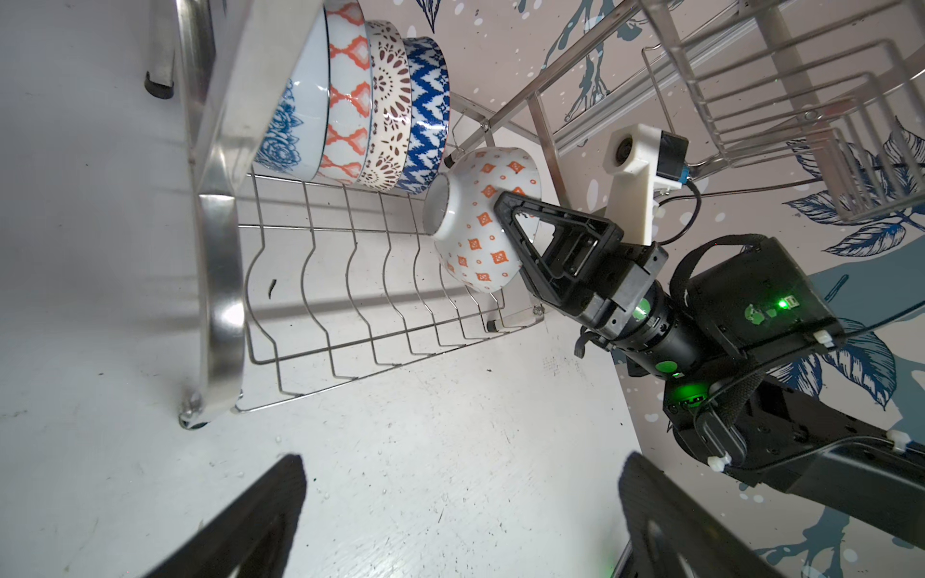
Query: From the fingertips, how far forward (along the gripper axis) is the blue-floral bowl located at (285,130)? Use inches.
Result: It's 5.3 in.
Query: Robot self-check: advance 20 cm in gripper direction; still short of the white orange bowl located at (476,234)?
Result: no
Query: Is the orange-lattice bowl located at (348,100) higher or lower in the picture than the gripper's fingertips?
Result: In the picture, the orange-lattice bowl located at (348,100) appears higher than the gripper's fingertips.
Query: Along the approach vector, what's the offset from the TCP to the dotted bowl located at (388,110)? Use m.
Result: About 0.174 m, forward only.
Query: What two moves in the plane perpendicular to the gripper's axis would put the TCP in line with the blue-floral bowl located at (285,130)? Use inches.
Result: To line the gripper up with the blue-floral bowl located at (285,130) in its own frame, it should move 3.7 in left and 3.0 in up.
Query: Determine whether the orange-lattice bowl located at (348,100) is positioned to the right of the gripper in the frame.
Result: no
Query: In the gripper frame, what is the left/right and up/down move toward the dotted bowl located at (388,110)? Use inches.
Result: Aligning the claw with the dotted bowl located at (388,110) in the end effector's frame takes 1.7 in left and 3.4 in up.
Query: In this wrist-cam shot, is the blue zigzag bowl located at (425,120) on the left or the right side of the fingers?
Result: Looks like left.
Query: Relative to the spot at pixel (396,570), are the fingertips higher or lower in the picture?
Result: The fingertips are higher in the picture.
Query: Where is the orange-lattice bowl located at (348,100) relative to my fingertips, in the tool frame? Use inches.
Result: You'd move 2.4 in left, 3.6 in up and 5.8 in forward.
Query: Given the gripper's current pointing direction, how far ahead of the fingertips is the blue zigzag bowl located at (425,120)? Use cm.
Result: Roughly 18.7 cm ahead of the tips.
